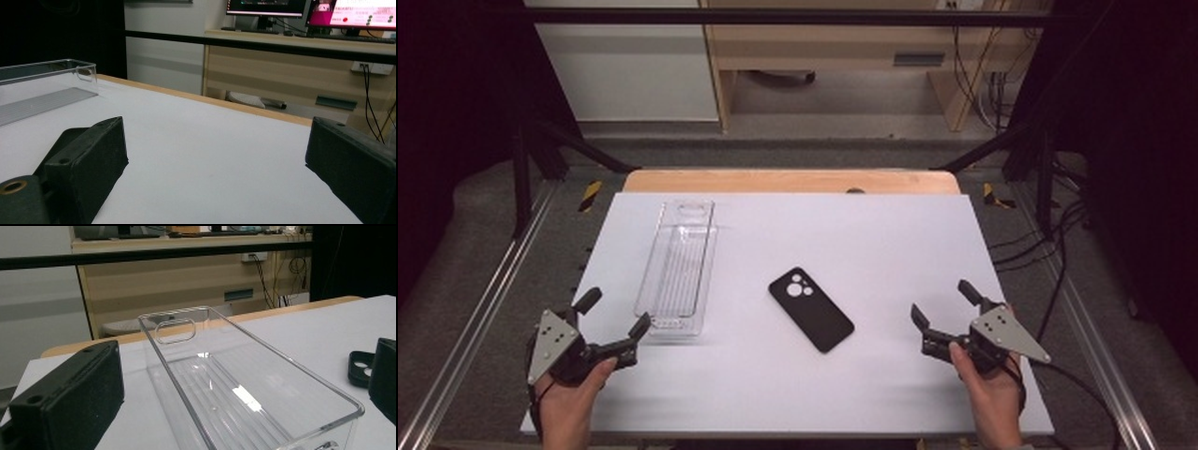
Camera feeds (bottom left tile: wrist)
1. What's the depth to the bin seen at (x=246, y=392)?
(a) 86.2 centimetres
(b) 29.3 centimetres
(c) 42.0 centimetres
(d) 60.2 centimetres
b
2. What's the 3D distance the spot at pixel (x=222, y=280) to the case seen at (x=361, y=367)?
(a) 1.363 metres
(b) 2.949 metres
a
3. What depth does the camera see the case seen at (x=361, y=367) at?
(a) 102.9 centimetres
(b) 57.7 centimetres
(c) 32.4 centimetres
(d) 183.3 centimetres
c
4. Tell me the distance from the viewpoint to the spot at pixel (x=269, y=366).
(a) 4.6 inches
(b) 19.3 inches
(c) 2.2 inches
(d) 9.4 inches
d
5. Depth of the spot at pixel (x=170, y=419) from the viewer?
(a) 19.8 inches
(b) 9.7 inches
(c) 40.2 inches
b
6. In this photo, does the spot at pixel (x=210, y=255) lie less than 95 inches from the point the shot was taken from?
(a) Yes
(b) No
a
